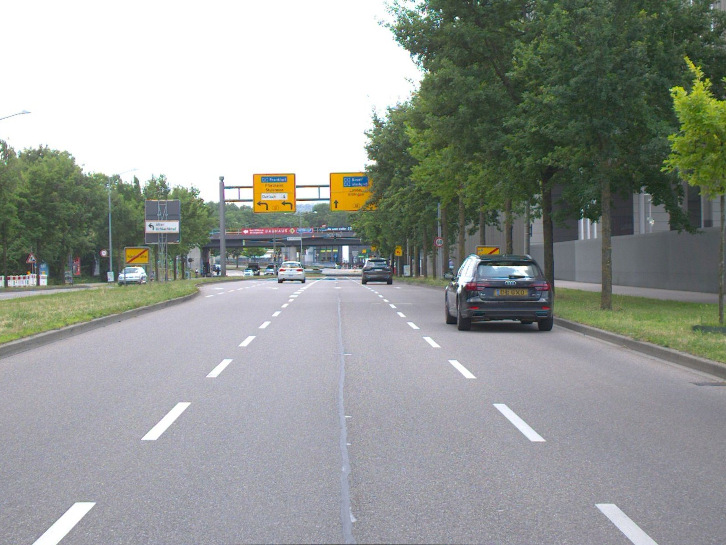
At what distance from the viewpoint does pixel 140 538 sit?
8072 millimetres

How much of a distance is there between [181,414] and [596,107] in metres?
21.4

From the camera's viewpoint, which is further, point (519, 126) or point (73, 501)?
point (519, 126)

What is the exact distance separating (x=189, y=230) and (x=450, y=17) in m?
31.4

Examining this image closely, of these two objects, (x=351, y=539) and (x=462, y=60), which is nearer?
(x=351, y=539)

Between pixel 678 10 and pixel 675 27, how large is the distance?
223 inches

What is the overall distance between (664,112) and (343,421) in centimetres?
2274

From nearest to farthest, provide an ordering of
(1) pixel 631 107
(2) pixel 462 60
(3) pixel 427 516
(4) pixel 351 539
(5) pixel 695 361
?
(4) pixel 351 539 < (3) pixel 427 516 < (5) pixel 695 361 < (1) pixel 631 107 < (2) pixel 462 60

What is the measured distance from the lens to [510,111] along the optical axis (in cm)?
4236

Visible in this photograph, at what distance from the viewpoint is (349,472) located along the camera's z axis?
10401mm

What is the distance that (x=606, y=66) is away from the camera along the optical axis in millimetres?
32865

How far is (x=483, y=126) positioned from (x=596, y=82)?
9010 millimetres

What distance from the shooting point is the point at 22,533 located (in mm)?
8161

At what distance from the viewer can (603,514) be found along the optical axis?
354 inches

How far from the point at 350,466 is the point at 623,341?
15.5 meters

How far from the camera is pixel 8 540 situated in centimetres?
801

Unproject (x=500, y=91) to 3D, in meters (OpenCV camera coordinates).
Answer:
(3.69, -4.82, 41.75)

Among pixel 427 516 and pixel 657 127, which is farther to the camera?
pixel 657 127

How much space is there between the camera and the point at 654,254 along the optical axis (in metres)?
65.3

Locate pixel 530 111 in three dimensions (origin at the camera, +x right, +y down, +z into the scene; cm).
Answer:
(454, -432, 4206)

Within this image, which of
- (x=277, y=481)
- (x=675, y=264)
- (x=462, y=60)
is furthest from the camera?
(x=675, y=264)

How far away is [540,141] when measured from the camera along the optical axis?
4103 cm

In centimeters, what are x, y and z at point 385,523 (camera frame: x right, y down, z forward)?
(13, 137, 855)
